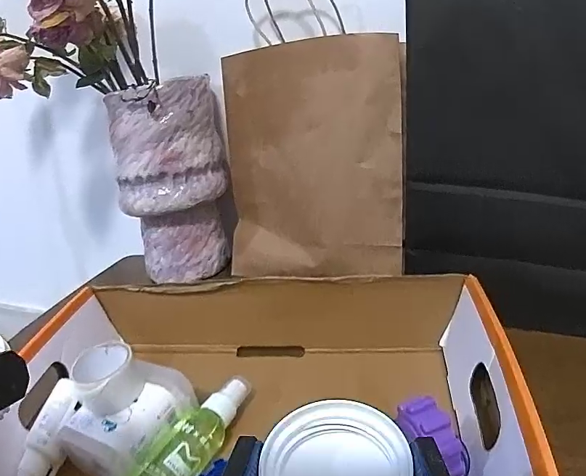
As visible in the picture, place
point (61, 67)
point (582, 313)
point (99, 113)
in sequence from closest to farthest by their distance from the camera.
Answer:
1. point (582, 313)
2. point (61, 67)
3. point (99, 113)

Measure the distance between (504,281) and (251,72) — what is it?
333 mm

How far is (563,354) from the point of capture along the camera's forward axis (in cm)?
31.9

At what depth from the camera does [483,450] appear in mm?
208

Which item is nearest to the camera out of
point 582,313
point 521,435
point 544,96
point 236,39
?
point 521,435

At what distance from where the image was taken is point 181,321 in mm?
371

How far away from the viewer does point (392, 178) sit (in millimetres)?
419

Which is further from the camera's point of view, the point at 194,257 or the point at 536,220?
the point at 194,257

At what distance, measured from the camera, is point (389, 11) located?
424mm

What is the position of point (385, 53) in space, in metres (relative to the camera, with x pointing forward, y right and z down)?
(0.397, 0.083, -0.181)

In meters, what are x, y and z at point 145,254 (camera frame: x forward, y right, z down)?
(0.528, -0.181, 0.015)

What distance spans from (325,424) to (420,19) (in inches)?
13.05

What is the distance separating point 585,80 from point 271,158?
0.314m

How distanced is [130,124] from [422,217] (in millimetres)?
310

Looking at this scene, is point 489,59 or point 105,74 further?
point 105,74

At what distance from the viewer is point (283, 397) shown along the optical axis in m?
0.307

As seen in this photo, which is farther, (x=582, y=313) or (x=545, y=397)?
(x=582, y=313)

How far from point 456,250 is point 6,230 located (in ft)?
2.869

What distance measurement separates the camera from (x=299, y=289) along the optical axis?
343 mm

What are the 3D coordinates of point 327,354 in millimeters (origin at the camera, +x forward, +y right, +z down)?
(354, 28, 95)

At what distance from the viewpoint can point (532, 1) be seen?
0.284 metres

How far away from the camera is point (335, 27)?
453mm

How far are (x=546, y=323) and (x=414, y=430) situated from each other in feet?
0.739
